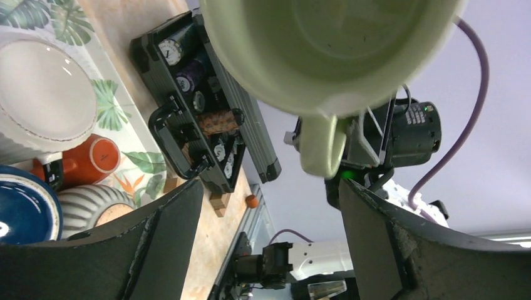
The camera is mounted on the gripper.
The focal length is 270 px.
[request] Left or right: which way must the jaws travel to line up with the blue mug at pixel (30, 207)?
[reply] Left
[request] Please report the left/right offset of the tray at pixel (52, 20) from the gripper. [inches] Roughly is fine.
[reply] 10 inches to the left
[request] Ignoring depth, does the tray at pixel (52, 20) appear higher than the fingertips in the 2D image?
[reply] Yes
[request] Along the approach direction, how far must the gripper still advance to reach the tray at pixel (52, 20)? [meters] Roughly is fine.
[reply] 0.23 meters
